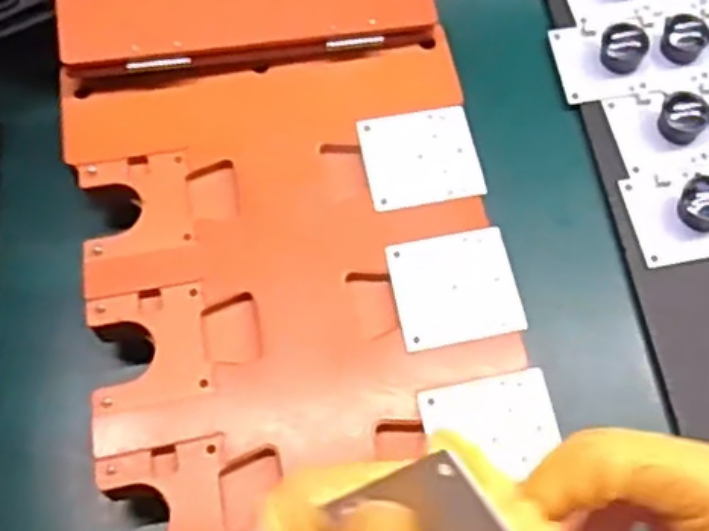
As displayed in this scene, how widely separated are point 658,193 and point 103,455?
25.5 cm

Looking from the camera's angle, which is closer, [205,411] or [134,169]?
[205,411]

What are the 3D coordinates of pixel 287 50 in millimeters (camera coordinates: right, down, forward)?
(-29, -94, 392)

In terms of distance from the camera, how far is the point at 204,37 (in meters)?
0.385

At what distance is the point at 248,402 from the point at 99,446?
53 mm

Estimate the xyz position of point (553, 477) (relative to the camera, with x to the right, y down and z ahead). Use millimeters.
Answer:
(49, 51, 227)

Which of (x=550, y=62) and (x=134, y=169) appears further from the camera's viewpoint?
(x=550, y=62)

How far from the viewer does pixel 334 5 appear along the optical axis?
1.294 feet

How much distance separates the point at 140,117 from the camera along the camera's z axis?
0.392 m

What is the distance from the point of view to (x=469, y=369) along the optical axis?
0.348 metres

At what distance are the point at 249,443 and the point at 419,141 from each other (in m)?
0.141

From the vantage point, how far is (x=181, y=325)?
35.7cm

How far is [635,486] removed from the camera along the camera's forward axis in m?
0.218

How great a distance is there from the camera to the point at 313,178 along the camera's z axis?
1.250ft

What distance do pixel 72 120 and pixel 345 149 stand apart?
0.380 feet

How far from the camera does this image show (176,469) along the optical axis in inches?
13.24

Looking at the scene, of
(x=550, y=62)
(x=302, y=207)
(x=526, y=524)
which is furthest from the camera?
(x=550, y=62)

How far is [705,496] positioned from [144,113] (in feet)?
0.903

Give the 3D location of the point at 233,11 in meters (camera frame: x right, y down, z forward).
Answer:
(-0.053, -0.111, 0.389)

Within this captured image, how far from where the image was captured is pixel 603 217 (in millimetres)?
407

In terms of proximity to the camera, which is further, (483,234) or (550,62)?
(550,62)

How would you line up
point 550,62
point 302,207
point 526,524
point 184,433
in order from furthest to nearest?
1. point 550,62
2. point 302,207
3. point 184,433
4. point 526,524

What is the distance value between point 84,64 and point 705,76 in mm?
290
